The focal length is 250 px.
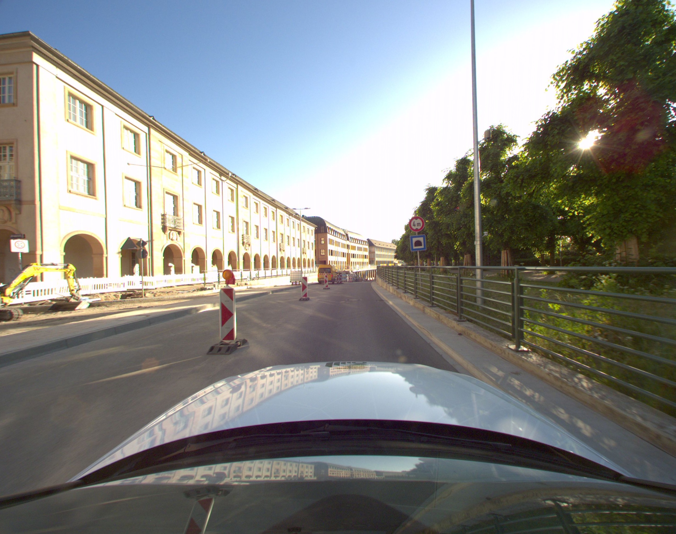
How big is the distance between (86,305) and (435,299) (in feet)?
48.2

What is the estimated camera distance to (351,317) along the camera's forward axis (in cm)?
798

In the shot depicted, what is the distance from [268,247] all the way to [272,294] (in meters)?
30.0

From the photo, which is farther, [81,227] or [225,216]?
[225,216]

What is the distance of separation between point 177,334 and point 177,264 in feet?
68.7

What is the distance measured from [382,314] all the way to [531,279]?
15.4 m

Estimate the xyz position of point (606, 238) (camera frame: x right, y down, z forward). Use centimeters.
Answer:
(960, -99, 921)

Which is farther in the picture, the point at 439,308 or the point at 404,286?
the point at 404,286

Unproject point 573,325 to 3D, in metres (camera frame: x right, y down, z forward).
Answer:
(3.58, 0.91, 3.93)

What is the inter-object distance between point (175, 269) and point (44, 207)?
10737 mm

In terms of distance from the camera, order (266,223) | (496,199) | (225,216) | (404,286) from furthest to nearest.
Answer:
(266,223) > (225,216) > (496,199) > (404,286)

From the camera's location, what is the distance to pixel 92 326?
6.31m

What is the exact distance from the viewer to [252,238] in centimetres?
3799

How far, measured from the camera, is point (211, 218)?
1113 inches

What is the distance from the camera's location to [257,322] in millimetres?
7207

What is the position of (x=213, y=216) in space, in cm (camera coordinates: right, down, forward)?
(-1486, -556, 2906)

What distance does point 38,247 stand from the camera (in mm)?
12985

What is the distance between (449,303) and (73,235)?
20.2m

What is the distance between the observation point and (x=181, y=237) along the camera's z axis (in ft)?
76.7

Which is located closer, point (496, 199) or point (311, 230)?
point (496, 199)

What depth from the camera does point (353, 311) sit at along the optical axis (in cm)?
932

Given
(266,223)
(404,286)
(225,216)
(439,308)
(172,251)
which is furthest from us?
(266,223)

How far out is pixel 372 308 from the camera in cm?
988
